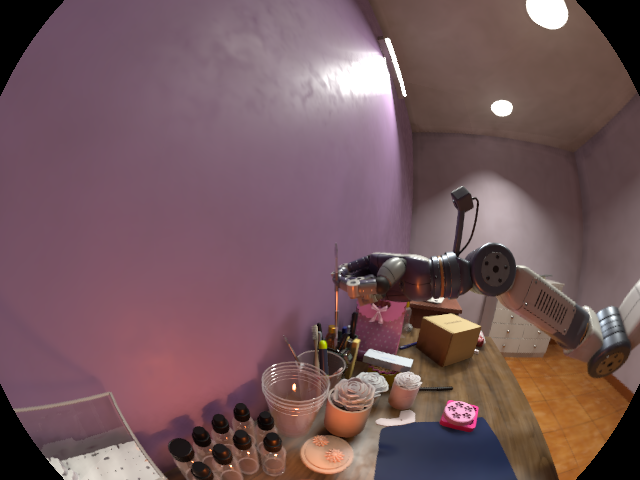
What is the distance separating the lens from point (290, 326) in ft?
1.106

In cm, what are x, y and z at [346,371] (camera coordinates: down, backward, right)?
(28.6, -39.6, 5.8)

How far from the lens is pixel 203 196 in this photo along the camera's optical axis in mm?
184

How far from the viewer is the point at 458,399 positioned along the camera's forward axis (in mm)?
289

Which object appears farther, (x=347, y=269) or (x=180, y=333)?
(x=347, y=269)

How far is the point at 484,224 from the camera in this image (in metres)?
1.941

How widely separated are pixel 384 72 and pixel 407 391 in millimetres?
1387

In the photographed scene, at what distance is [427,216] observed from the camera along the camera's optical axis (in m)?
2.291

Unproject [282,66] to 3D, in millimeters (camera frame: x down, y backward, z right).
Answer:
(-269, -246, -58)

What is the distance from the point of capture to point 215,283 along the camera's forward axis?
0.673ft

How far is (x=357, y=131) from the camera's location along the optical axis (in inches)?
21.28

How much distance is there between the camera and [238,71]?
185mm

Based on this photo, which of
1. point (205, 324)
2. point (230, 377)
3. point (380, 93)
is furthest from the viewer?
point (380, 93)

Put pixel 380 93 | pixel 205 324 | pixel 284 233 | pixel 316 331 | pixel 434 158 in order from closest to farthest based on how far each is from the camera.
pixel 205 324 → pixel 284 233 → pixel 316 331 → pixel 380 93 → pixel 434 158

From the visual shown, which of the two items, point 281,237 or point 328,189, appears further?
point 328,189

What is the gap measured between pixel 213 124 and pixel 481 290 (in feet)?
1.174

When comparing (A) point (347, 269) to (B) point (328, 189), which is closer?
(A) point (347, 269)

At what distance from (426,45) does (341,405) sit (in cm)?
201.7

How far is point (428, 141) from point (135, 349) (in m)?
2.999

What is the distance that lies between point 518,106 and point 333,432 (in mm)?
2741

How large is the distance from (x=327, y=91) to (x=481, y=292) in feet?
1.496

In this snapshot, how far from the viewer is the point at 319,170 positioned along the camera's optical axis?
37.7 centimetres

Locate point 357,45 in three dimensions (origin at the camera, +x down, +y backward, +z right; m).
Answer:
(-0.695, -0.520, 0.134)
